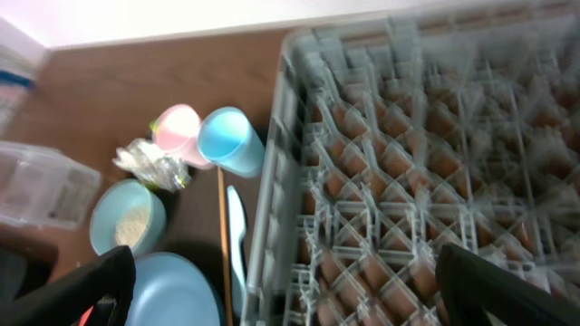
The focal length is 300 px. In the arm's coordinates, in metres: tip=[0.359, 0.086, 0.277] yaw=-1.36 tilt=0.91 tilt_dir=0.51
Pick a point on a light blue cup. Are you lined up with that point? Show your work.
Light blue cup: pixel (242, 158)
Going straight down, the gripper lands at: (374, 287)
Error right in the image ≈ -0.145 m
Error up in the image ≈ 0.156 m
Image right, in the arm's axes = (cos(yaw), sin(yaw)) = (cos(-1.36), sin(-1.36)) = (0.209, -0.978)
Image up, in the arm's axes = (-sin(yaw), cos(yaw)) = (0.978, 0.209)
Move = error right × image right + error up × image up = -0.145 × (0.209, -0.978) + 0.156 × (0.978, 0.209) = (0.122, 0.174) m
Target = tip + move = (0.359, 0.086) + (0.122, 0.174) = (0.481, 0.260) m
Length of the move = √(0.122² + 0.174²) = 0.213 m
Lined up (within 0.02 m)? 0.213 ≥ 0.02, so no
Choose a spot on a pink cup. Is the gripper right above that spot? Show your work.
Pink cup: pixel (178, 123)
Going straight down, the gripper lands at: (374, 287)
Error right in the image ≈ -0.252 m
Error up in the image ≈ 0.224 m
Image right, in the arm's axes = (cos(yaw), sin(yaw)) = (cos(-1.36), sin(-1.36)) = (0.209, -0.978)
Image up, in the arm's axes = (-sin(yaw), cos(yaw)) = (0.978, 0.209)
Move = error right × image right + error up × image up = -0.252 × (0.209, -0.978) + 0.224 × (0.978, 0.209) = (0.166, 0.293) m
Target = tip + move = (0.359, 0.086) + (0.166, 0.293) = (0.525, 0.379) m
Length of the move = √(0.166² + 0.293²) = 0.337 m
Lined up (within 0.02 m)? 0.337 ≥ 0.02, so no
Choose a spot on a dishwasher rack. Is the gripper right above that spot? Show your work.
Dishwasher rack: pixel (423, 144)
Going straight down, the gripper lands at: (374, 287)
Error right in the image ≈ 0.078 m
Error up in the image ≈ 0.164 m
Image right, in the arm's axes = (cos(yaw), sin(yaw)) = (cos(-1.36), sin(-1.36)) = (0.209, -0.978)
Image up, in the arm's axes = (-sin(yaw), cos(yaw)) = (0.978, 0.209)
Move = error right × image right + error up × image up = 0.078 × (0.209, -0.978) + 0.164 × (0.978, 0.209) = (0.177, -0.042) m
Target = tip + move = (0.359, 0.086) + (0.177, -0.042) = (0.536, 0.044) m
Length of the move = √(0.177² + (-0.042)²) = 0.182 m
Lined up (within 0.02 m)? 0.182 ≥ 0.02, so no
